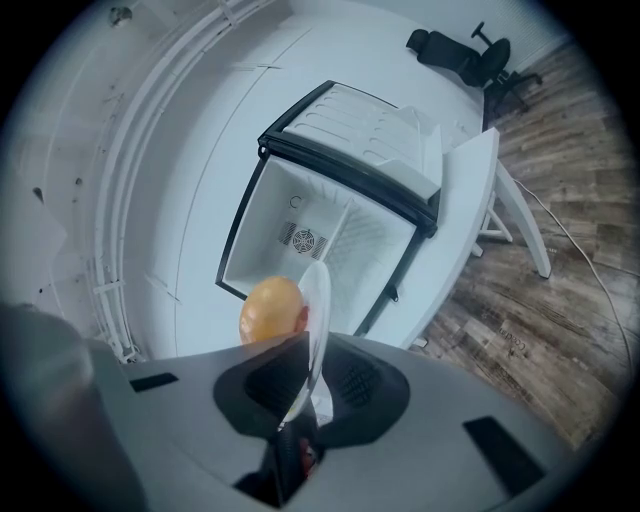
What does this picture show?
It shows a wide-angle view from my wrist of a gripper over an open white cooler with a dark rim, set on a white table.
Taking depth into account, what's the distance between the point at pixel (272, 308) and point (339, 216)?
The distance from the point at pixel (272, 308) to point (339, 216) is 47.2 centimeters.
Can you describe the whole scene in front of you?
My gripper is holding something thin and white, next to a rounded orange-yellow object, above an open cooler box on a white table. The cooler has a white interior with a dark rim, and its lid is open. A black office chair stands on the wood-look floor in the background.
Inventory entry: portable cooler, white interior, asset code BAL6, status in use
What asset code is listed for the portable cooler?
BAL6
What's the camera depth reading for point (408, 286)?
The camera is separated from point (408, 286) by 33.9 centimeters.
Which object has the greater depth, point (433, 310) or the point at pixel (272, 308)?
Depth comparison of point (433, 310) and the point at pixel (272, 308): the farther is point (433, 310).
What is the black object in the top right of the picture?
It is an office chair.
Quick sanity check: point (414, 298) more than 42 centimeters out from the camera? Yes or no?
no
